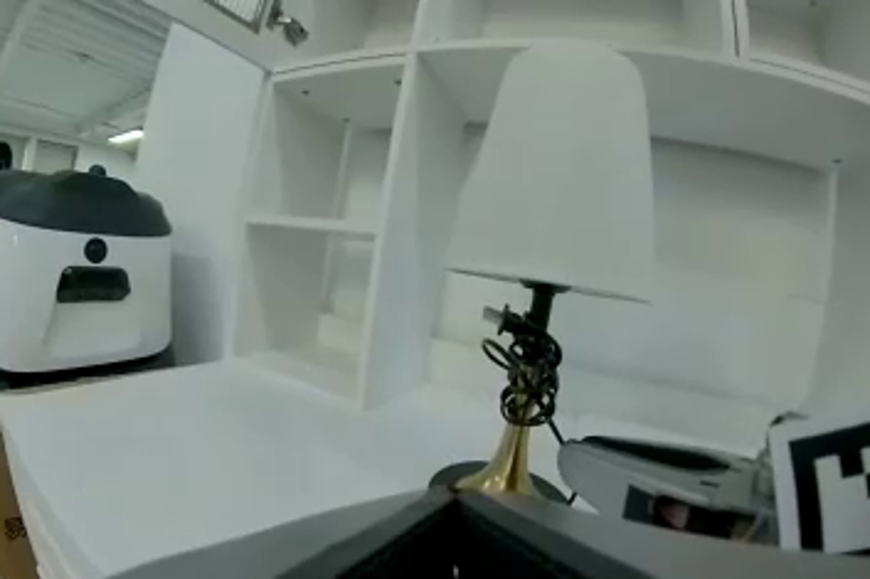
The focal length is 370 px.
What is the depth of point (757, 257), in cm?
52.4
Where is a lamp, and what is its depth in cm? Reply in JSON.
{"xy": [550, 173], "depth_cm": 21.5}
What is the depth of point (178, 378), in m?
0.489
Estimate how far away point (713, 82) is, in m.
0.365
